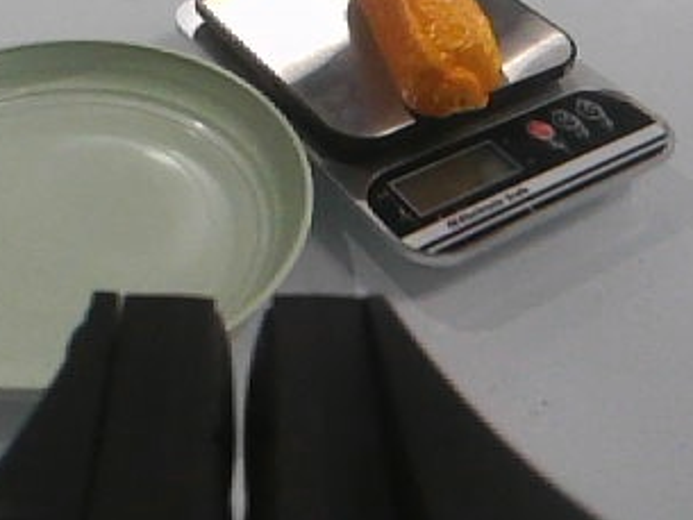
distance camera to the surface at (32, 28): 55.1 cm
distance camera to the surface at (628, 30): 58.8 cm
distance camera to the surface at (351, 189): 44.7 cm
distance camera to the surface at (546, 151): 47.5 cm
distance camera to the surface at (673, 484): 39.6 cm
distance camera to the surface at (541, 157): 47.2 cm
